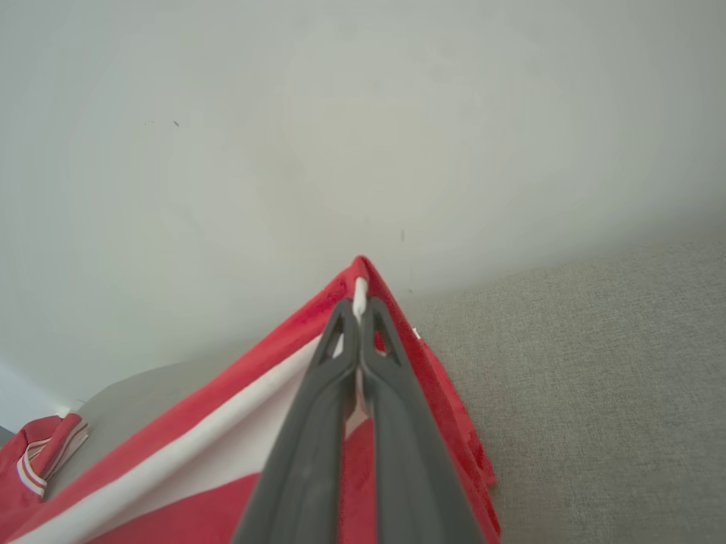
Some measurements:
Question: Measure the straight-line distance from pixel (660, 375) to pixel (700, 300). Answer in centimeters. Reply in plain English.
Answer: The actual distance between pixel (660, 375) and pixel (700, 300) is close to 7 cm.

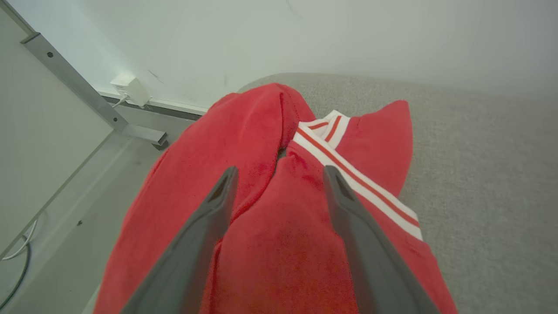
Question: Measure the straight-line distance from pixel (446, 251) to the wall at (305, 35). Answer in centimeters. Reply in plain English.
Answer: The actual distance between pixel (446, 251) and the wall at (305, 35) is close to 37 cm.

